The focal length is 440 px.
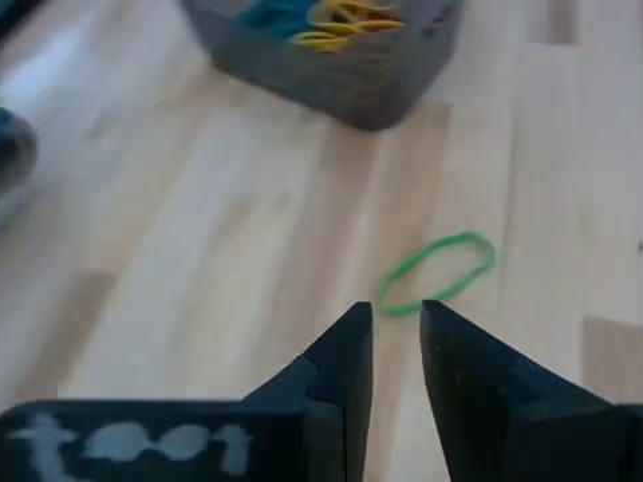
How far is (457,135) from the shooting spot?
0.292 m

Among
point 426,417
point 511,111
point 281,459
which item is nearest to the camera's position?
point 281,459

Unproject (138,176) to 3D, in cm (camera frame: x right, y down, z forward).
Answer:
(-12.6, -4.5, 31.2)

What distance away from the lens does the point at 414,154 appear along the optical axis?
0.948ft

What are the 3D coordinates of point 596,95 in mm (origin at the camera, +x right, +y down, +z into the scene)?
(198, -105, 295)

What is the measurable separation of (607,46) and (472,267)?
0.230 metres

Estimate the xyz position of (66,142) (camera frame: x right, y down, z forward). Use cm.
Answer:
(-18.8, -7.3, 33.9)

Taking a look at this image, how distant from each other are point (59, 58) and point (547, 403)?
0.460 m

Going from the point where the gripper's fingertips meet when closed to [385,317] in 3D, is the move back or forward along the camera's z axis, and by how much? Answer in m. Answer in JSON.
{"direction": "forward", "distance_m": 0.125}

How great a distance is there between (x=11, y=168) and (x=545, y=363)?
32.0 cm

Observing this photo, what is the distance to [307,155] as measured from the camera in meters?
0.301

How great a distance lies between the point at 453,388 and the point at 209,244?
8.61 inches

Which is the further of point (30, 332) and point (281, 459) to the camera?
point (30, 332)

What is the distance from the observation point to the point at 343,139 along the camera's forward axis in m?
0.305

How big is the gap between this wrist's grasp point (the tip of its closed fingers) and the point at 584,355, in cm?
15.5

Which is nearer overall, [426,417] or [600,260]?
[426,417]

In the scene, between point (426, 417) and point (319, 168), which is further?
point (319, 168)

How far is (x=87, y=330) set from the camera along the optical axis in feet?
0.839

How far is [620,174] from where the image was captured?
25.8 centimetres

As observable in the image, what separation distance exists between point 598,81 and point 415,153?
0.498ft

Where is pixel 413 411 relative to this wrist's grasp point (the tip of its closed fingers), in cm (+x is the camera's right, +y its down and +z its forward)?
(2.5, 6.3, 9.9)

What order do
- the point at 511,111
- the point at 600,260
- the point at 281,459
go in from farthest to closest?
the point at 511,111 → the point at 600,260 → the point at 281,459

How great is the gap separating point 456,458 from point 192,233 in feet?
0.764

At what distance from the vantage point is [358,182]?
28.3 centimetres

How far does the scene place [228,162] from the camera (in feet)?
1.009

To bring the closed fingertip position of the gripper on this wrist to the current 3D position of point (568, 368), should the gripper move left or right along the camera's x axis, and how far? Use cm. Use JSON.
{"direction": "right", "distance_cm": 10.3}

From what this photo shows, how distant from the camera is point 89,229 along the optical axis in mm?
293
